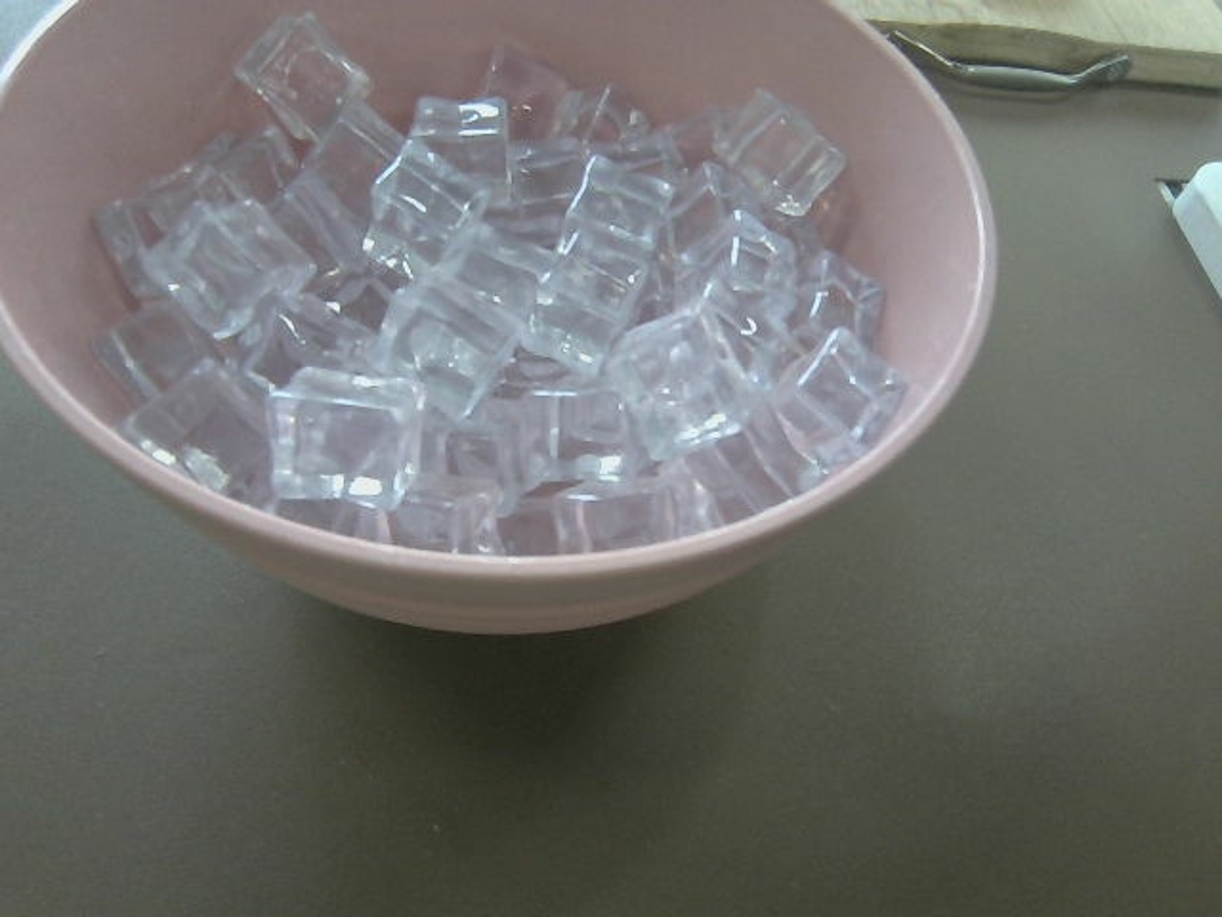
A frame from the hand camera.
Would a 4 cm slot accommodate the ice near (x=346, y=428) widthwise?
A. No
B. Yes
Answer:
B
Quick one: depth of the ice near (x=346, y=428)?
A. 8.7 cm
B. 2.4 cm
C. 16.6 cm
D. 4.6 cm
Answer:
C
